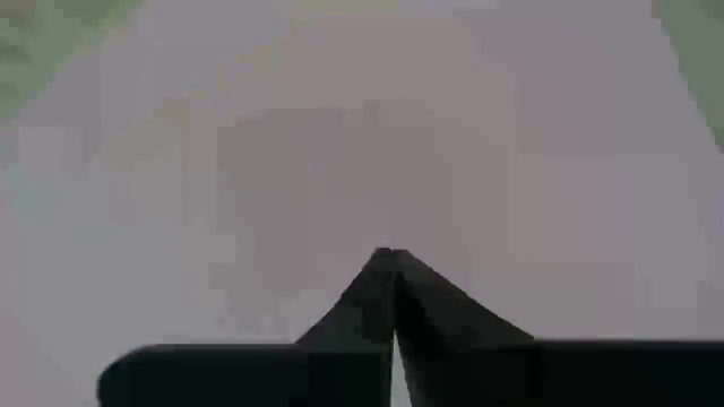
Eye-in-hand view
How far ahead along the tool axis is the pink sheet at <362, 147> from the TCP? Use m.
0.029 m
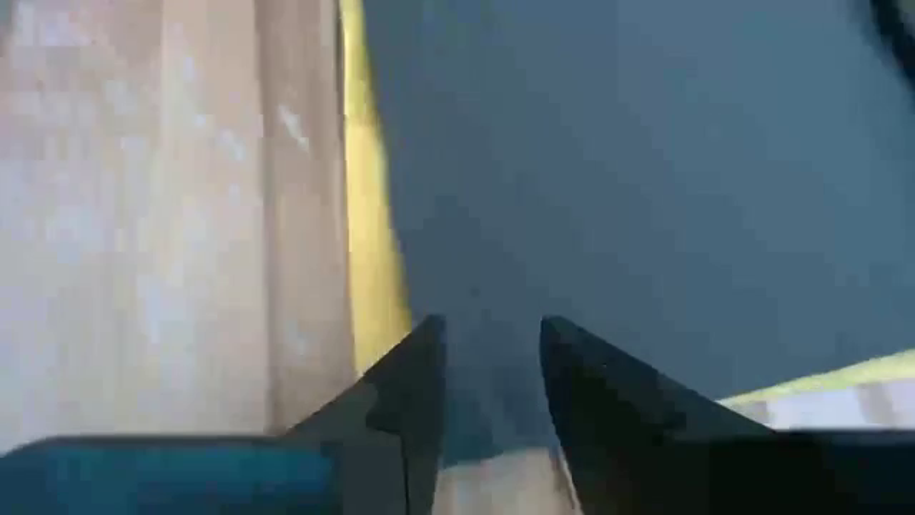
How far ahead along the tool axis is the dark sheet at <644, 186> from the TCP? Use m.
0.058 m
